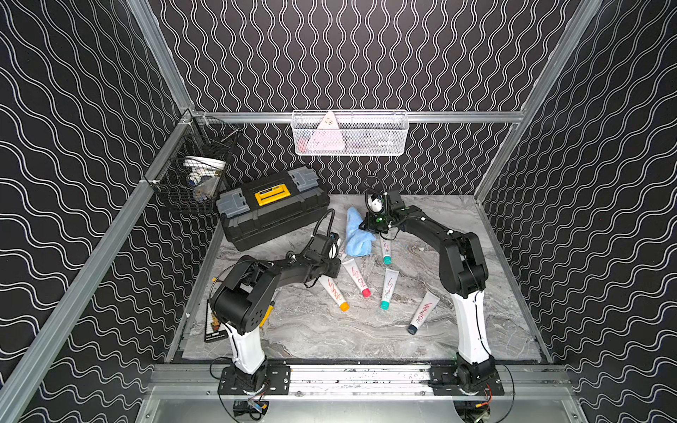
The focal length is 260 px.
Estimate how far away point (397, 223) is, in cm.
77.0
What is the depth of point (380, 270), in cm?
98.7
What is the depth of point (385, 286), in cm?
92.9
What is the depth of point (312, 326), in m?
0.859
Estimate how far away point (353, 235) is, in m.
1.001
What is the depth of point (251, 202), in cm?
96.8
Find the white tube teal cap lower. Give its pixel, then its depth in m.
(390, 278), 0.953 m
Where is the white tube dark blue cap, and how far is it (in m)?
(431, 300), 0.912 m
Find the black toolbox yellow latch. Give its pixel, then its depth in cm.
(273, 207), 96.3 cm
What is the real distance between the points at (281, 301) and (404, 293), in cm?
43.3
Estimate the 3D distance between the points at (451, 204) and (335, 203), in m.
0.532
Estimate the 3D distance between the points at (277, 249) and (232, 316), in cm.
56.7
